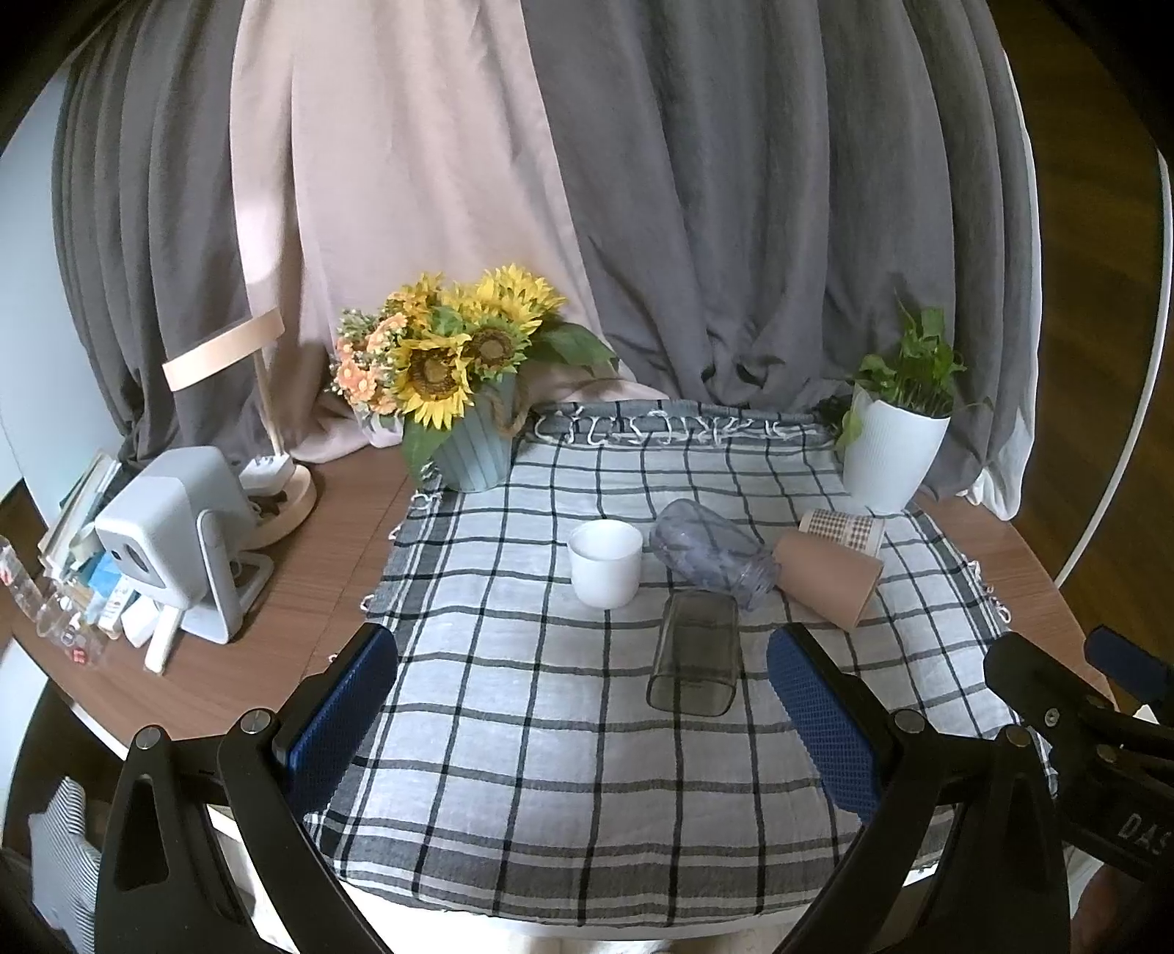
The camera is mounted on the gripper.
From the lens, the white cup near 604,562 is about 37.8 centimetres away.
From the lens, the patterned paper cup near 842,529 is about 41.0 centimetres away.
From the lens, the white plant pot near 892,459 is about 46.0 centimetres away.
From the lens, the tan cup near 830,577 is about 36.4 centimetres away.
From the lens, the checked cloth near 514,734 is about 31.8 centimetres away.
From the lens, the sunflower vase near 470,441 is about 52.4 centimetres away.
